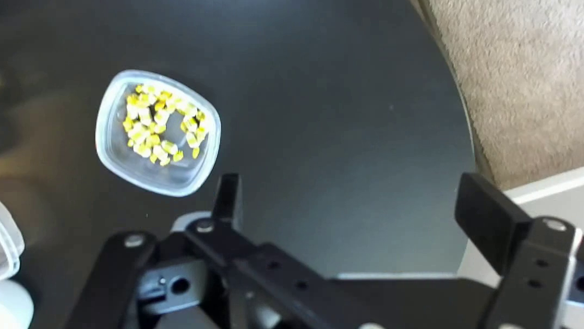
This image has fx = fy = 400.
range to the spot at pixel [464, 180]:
16.0 cm
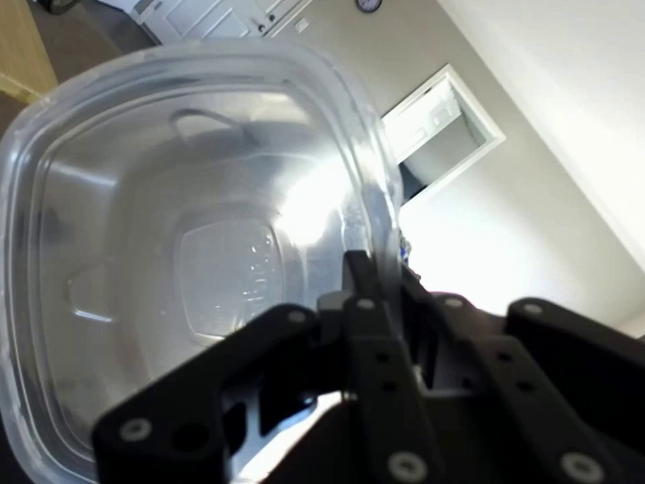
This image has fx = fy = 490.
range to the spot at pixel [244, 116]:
21.1 cm
